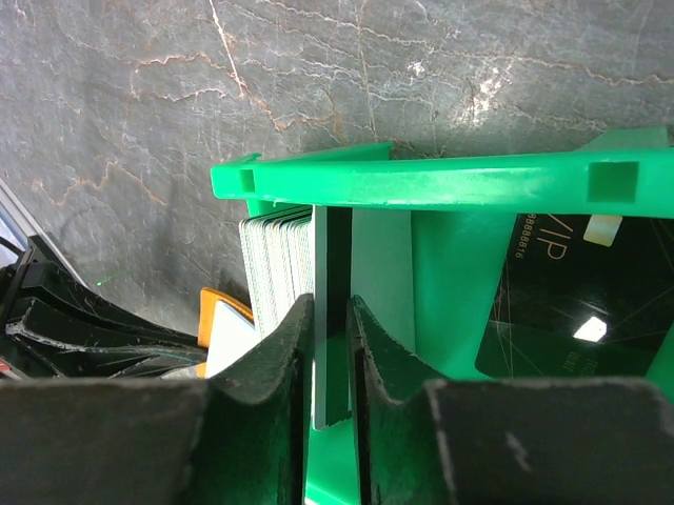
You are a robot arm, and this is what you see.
How far into the scene is point 65,118, counting from the camera?
Answer: 35.1 cm
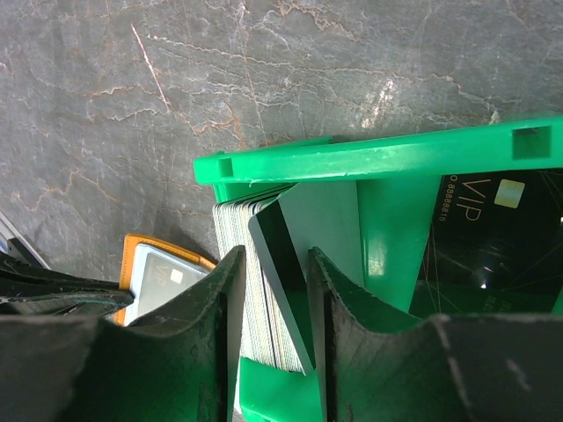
How far into the scene is point 146,267, counting from the camera?
Answer: 26.7 cm
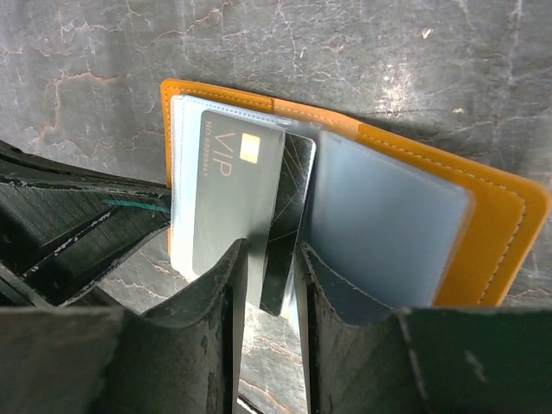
How far into the scene is point 458,330, counting from the camera?
Answer: 3.3 cm
